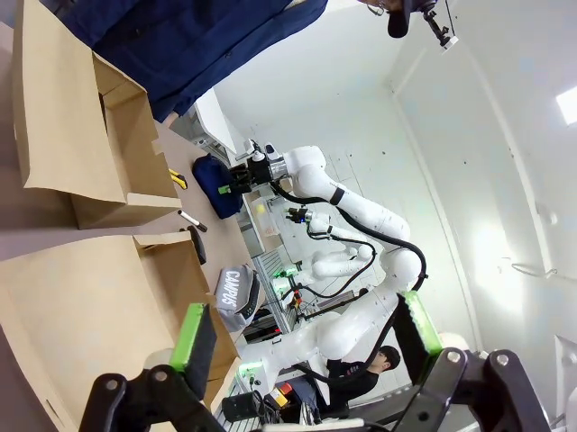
Question: Looking at this photo, what's the depth of pixel (72, 408)?
a. 0.05 metres
b. 0.17 metres
c. 0.09 metres
Answer: b

Question: Which is nearer to us in this shot, pixel (483, 257) or pixel (513, 152)?
a. pixel (483, 257)
b. pixel (513, 152)
Answer: b

Question: What depth does the camera see pixel (307, 41) at?
a. 4.48 metres
b. 2.36 metres
Answer: b

